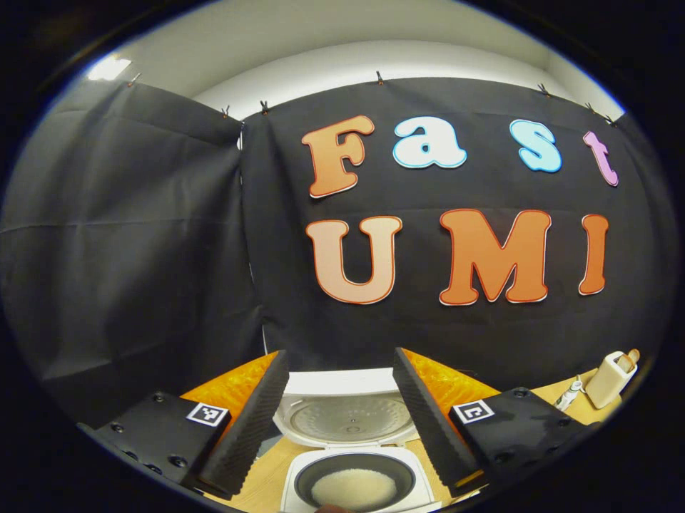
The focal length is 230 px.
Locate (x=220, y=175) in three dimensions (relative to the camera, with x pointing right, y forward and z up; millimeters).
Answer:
(-485, 764, 370)

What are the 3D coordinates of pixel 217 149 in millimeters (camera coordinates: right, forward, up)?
(-523, 758, 514)

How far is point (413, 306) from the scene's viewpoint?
0.66 metres

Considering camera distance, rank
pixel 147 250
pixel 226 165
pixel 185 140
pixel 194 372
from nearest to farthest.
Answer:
1. pixel 147 250
2. pixel 194 372
3. pixel 185 140
4. pixel 226 165

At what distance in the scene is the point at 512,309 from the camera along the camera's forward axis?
1.740 feet

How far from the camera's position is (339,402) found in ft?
0.75

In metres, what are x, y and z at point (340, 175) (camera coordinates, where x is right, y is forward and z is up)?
(-0.005, 0.733, 0.313)

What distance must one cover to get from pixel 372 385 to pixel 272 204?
0.81m

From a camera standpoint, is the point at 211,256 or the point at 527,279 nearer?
the point at 527,279

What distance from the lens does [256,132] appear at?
33.57 inches

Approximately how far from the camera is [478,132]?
1.763 feet

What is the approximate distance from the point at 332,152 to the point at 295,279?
22.03 inches

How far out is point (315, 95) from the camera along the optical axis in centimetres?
75.7

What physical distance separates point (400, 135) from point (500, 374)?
38.47 inches

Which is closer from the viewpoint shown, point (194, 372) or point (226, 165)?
point (194, 372)

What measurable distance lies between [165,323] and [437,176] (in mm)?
942

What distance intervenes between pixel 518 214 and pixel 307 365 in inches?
40.40

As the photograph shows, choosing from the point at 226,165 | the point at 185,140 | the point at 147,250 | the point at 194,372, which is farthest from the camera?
the point at 226,165

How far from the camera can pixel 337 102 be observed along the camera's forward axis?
72.4 centimetres

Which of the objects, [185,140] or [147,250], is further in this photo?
[185,140]

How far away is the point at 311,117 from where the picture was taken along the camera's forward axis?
768 mm

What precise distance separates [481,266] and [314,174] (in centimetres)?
65.6

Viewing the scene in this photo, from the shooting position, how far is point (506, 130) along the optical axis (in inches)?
19.33
